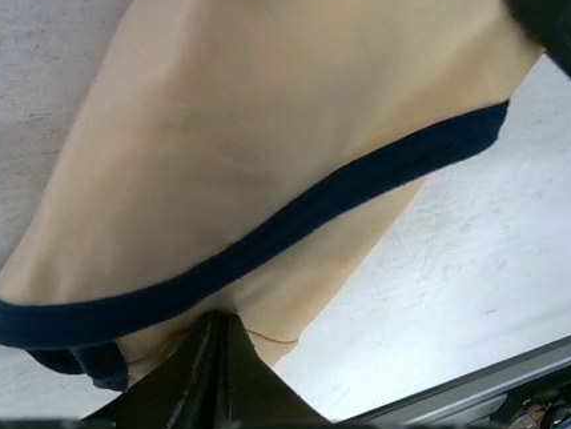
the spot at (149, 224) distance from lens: 0.10 meters
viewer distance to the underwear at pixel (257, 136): 0.10 meters
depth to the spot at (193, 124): 0.09 meters
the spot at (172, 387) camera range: 0.09 meters
